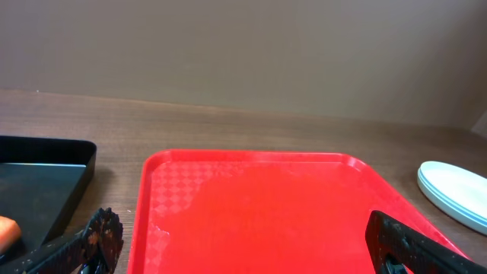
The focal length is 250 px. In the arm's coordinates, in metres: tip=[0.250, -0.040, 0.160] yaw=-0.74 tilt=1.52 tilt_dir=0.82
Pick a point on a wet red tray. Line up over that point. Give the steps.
Wet red tray: pixel (246, 211)
Spot straight below the gripper: below the picture
Error right in the picture ≈ 0.035 m
Error up in the picture ≈ 0.175 m
Picture right, in the arm's axes = (cos(yaw), sin(yaw)) = (cos(-0.74), sin(-0.74)) = (0.738, -0.674)
Picture up, in the arm's axes = (-sin(yaw), cos(yaw)) = (0.674, 0.738)
Move = error right * picture right + error up * picture up = 0.035 * (0.738, -0.674) + 0.175 * (0.674, 0.738) = (0.144, 0.106) m
Goal = tip + move = (0.250, -0.040) + (0.144, 0.106) = (0.394, 0.066) m
Distance to move = sqrt(0.144^2 + 0.106^2) = 0.179 m
Already lined up (within 0.02 m)? 0.179 >= 0.02, so no
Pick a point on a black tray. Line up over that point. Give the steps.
Black tray: pixel (46, 164)
Spot straight below the gripper: below the picture
Error right in the picture ≈ -0.245 m
Error up in the picture ≈ 0.209 m
Picture right, in the arm's axes = (cos(yaw), sin(yaw)) = (cos(-0.74), sin(-0.74)) = (0.738, -0.674)
Picture up, in the arm's axes = (-sin(yaw), cos(yaw)) = (0.674, 0.738)
Move = error right * picture right + error up * picture up = -0.245 * (0.738, -0.674) + 0.209 * (0.674, 0.738) = (-0.040, 0.319) m
Goal = tip + move = (0.250, -0.040) + (-0.040, 0.319) = (0.210, 0.279) m
Distance to move = sqrt((-0.040)^2 + 0.319^2) = 0.321 m
Already lined up (within 0.02 m)? 0.321 >= 0.02, so no
